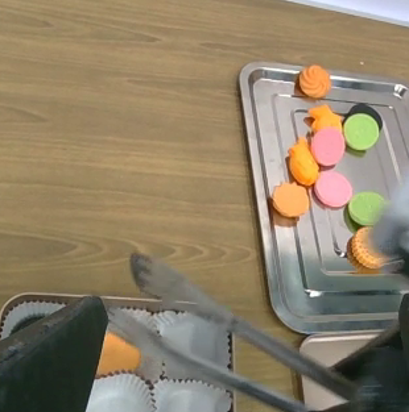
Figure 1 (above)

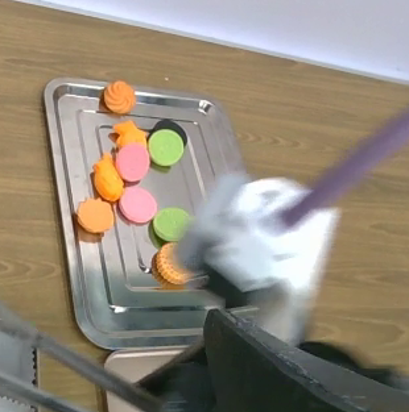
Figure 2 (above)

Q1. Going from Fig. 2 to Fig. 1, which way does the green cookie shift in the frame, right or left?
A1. Right.

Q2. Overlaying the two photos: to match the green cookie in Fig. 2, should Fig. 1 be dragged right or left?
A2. Left.

